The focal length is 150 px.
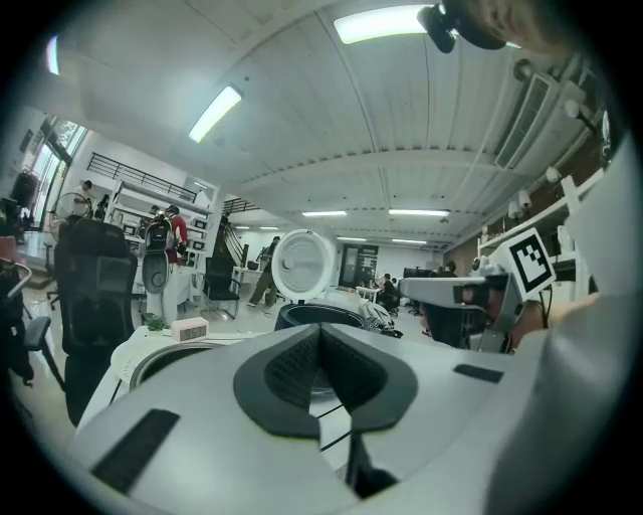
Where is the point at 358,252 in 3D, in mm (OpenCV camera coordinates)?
(1463, 31, 5605)

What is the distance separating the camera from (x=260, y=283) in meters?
3.28

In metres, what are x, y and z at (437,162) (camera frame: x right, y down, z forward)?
(1.594, -1.211, 1.556)

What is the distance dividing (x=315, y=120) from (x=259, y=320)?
126.61 inches

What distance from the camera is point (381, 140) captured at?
1.70m

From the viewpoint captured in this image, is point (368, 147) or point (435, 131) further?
point (368, 147)

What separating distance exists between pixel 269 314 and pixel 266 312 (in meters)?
0.11

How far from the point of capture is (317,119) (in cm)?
153.4

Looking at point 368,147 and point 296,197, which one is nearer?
point 368,147

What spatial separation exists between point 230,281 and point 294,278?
2.53 metres

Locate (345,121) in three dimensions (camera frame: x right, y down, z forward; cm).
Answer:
(31.7, -161.4, 150.9)

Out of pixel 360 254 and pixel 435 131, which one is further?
pixel 360 254

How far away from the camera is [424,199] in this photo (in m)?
2.85

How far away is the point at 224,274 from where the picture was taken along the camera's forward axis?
2.46m

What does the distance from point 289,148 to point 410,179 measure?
7.103 feet

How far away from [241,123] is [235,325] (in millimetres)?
3006

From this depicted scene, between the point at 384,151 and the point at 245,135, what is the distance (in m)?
2.10

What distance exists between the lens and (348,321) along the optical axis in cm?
49.5

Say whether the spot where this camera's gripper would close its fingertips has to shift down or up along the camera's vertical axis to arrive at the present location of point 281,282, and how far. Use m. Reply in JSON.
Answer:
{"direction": "down", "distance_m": 0.049}

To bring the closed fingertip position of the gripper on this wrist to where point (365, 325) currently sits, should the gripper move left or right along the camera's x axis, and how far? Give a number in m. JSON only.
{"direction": "right", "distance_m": 0.133}

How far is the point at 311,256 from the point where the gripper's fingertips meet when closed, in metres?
0.49

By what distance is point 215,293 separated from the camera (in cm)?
207.4

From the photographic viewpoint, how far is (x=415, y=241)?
4.92 meters

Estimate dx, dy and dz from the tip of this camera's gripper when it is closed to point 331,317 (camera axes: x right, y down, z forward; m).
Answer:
(0.035, 0.186, 0.419)

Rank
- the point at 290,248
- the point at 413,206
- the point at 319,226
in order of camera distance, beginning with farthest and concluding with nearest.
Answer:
the point at 319,226 > the point at 413,206 > the point at 290,248

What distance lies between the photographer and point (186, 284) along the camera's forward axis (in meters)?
1.91

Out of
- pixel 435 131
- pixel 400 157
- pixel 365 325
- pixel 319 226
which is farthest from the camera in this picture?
pixel 319 226
